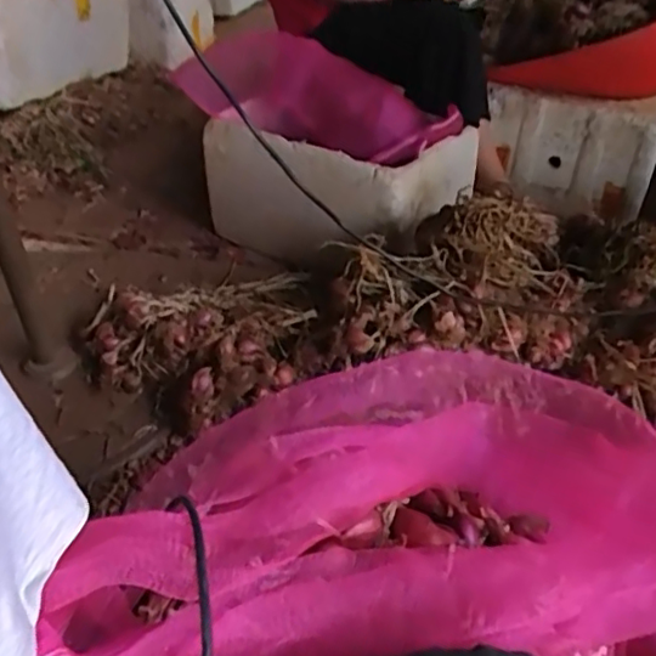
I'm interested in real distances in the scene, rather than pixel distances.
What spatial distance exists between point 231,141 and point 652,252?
0.802m

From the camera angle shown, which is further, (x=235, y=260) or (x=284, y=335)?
(x=235, y=260)

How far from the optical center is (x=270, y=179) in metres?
1.306

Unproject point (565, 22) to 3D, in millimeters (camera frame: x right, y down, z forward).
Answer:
(466, -599, 1355)

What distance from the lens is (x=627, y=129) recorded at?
1.285m

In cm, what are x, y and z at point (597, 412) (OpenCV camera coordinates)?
(19.6, 6.1, 50.2)

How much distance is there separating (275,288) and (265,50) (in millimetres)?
470

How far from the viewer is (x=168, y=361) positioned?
1.029 m

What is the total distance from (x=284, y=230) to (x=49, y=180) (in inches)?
28.15

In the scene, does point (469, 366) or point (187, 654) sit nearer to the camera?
point (187, 654)

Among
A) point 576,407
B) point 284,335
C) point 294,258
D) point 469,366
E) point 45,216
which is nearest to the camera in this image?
point 576,407

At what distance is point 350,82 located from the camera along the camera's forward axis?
4.365 feet

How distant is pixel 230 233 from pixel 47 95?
2.441 ft

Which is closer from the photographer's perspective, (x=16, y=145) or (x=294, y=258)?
(x=294, y=258)

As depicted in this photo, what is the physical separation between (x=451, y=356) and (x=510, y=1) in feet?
3.023

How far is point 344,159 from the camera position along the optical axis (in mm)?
1225

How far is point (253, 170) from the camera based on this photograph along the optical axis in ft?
4.404

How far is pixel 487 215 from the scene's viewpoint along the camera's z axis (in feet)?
3.364

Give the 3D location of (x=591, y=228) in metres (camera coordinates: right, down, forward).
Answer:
(0.399, -0.150, 1.049)

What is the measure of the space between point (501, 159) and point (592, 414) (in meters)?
1.078

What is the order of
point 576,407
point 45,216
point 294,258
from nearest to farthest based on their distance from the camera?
point 576,407, point 294,258, point 45,216

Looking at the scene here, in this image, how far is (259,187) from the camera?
1351 millimetres

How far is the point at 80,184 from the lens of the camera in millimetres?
1695
